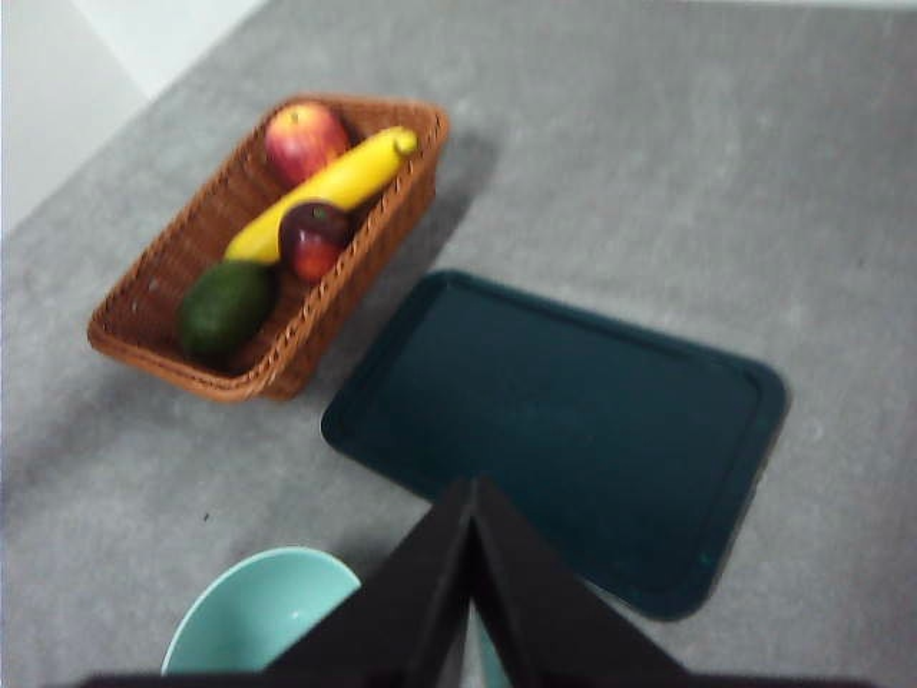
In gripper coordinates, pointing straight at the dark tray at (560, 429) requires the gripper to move down.
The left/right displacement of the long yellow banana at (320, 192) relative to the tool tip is 11.8 centimeters left.
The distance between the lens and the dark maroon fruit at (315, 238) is 47.4 centimeters.
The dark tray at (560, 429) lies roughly 28.5 centimeters from the fingertips.
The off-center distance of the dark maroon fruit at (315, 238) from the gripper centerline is 11.3 centimeters left.
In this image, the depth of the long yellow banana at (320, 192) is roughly 50.9 centimeters.
